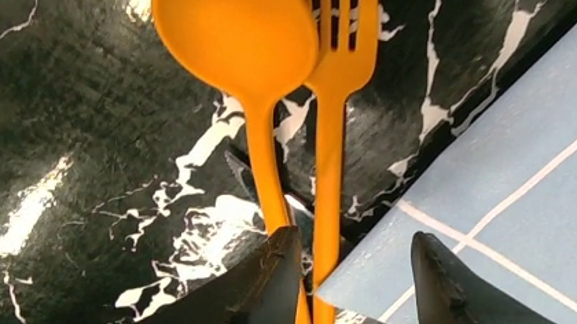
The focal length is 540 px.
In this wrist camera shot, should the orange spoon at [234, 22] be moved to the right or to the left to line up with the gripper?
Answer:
right
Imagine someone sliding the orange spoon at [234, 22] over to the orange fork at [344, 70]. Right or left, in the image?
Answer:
right
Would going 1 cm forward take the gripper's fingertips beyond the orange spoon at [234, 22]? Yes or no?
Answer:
no
